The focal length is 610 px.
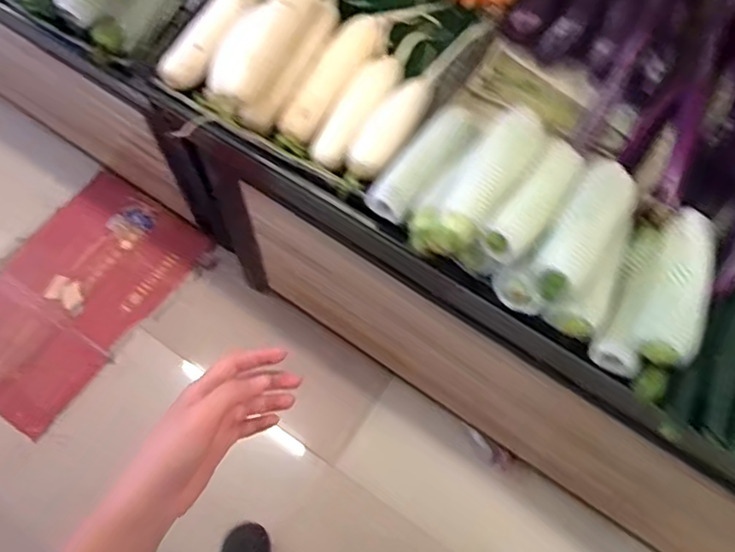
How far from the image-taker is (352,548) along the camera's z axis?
1.441m

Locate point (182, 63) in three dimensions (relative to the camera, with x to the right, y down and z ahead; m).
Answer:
(-0.269, -0.308, 0.880)

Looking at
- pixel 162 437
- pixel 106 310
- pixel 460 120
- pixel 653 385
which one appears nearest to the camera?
pixel 162 437

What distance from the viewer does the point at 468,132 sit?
2.665 ft

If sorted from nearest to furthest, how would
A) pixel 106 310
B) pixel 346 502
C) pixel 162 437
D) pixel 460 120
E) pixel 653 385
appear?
pixel 162 437
pixel 653 385
pixel 460 120
pixel 346 502
pixel 106 310

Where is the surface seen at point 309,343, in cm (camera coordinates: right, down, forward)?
(-14.9, 17.4, 155.6)

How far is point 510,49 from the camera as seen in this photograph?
90.8cm

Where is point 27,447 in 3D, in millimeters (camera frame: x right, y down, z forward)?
(-851, 429, 1519)

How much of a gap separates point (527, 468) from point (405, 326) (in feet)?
1.434

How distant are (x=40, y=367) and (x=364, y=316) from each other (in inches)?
33.65

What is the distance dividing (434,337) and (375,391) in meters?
0.207

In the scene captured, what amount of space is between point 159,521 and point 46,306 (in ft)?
4.670

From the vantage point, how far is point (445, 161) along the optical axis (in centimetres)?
81.0

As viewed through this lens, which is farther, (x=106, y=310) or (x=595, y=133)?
(x=106, y=310)

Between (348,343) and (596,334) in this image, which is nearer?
(596,334)

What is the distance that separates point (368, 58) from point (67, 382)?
46.40 inches

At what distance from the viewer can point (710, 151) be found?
82.0 cm

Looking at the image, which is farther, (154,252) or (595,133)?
(154,252)

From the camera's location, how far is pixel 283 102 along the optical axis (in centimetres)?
89.5

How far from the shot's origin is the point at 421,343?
146.7 centimetres

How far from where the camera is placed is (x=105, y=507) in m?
0.394

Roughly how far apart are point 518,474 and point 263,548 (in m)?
0.614

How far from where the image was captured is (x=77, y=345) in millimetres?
1589
